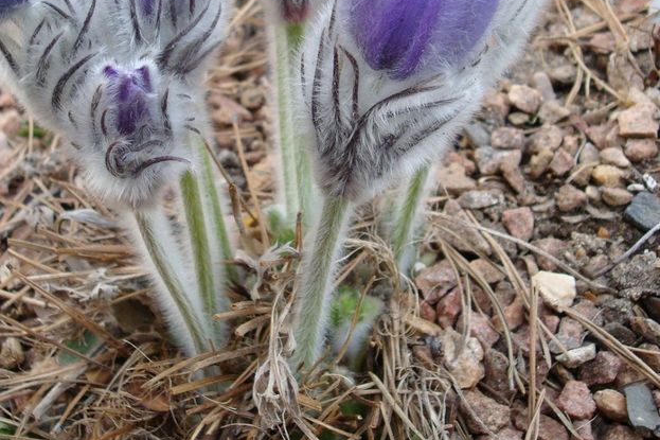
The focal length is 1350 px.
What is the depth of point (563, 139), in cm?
41.3
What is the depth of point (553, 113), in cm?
42.5
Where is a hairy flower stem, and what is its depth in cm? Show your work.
Pixel: (290, 129)
Edge pixels: (284, 23), (303, 229)
Span in the image = sqrt((303 - 284)^2 + (229 - 23)^2) = 207 px
Actual span: about 5.2 cm
Depth = focal length * actual span / span in the image = 1350 * 5.2 / 207 = 33.9 cm
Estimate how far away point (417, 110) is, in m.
0.263
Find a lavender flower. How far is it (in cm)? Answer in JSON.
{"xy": [407, 33], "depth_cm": 25.3}
